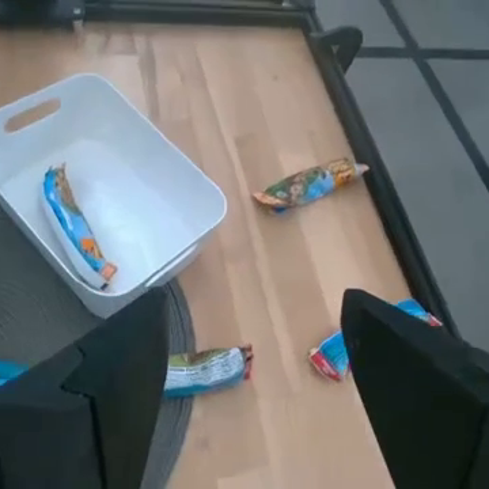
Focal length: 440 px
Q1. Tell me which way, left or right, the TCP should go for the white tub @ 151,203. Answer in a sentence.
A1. To bring the tool in line with the white tub @ 151,203, nudge it left.

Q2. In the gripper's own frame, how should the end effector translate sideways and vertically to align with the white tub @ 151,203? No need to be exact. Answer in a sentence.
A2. In the gripper's frame, pointing the fingers straight at the white tub @ 151,203 calls for a shift of 7 centimeters left and 6 centimeters down.

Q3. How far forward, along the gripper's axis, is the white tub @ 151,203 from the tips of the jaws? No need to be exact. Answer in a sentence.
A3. The along-axis distance from the fingertips to the white tub @ 151,203 works out to 33 centimeters.

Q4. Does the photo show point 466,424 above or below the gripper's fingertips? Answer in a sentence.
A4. In the photo, point 466,424 is below the gripper's fingertips.

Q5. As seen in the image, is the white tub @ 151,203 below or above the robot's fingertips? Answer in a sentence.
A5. The white tub @ 151,203 appears above the robot's fingertips in the image.

